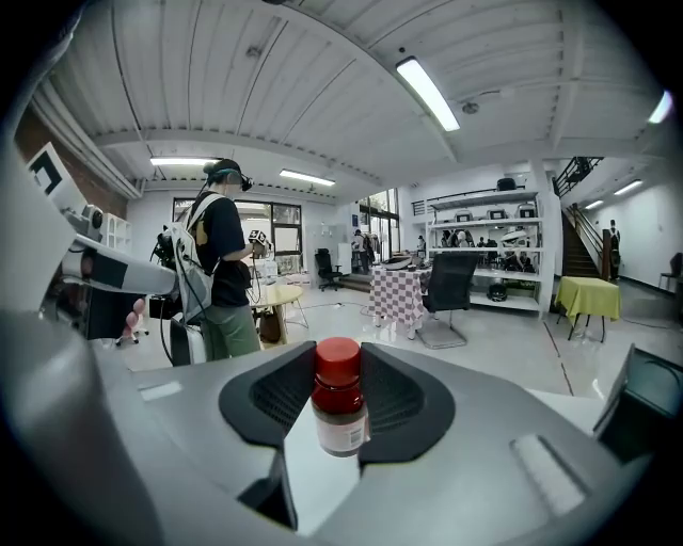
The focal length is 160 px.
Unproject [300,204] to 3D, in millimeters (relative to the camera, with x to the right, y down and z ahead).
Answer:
(-1223, -1989, 4880)

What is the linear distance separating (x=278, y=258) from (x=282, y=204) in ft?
5.570

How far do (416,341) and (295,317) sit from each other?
6.089ft

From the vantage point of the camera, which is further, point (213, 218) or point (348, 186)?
point (348, 186)

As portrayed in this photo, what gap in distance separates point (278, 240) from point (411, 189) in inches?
196.41

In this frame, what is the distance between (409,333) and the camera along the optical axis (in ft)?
5.496

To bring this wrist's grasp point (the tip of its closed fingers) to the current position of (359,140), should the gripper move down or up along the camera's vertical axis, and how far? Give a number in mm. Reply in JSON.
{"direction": "up", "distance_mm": 2228}

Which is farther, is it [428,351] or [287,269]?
[287,269]

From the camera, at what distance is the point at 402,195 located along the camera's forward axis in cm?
535.7

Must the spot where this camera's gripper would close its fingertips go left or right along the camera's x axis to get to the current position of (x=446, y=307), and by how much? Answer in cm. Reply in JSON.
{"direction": "right", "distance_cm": 108.7}

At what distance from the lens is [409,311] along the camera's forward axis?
65.52 inches

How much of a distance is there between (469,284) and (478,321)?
100.7 centimetres

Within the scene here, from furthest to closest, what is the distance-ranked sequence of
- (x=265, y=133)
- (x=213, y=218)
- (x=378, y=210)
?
(x=378, y=210) → (x=265, y=133) → (x=213, y=218)

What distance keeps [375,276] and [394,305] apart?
44.2cm

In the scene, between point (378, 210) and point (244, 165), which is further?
point (378, 210)

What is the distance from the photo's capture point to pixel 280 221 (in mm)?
4655

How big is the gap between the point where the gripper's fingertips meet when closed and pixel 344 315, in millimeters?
2589

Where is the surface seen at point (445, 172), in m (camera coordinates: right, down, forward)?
(2.273, -1.995, 2.738)

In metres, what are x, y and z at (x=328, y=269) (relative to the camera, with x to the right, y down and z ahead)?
(-0.294, 0.092, 4.513)

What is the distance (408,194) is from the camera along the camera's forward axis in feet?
17.322

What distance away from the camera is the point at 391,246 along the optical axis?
5603 millimetres

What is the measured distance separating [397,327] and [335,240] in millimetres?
3514

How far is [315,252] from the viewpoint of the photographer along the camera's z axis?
14.917 ft

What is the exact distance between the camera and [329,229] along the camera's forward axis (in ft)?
15.920

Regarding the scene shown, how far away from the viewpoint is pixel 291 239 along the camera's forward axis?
4.870 meters

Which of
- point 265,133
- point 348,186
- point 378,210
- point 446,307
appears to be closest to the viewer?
point 446,307

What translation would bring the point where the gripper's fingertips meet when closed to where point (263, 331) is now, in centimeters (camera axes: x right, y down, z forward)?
(-67.6, 53.8, 120.7)
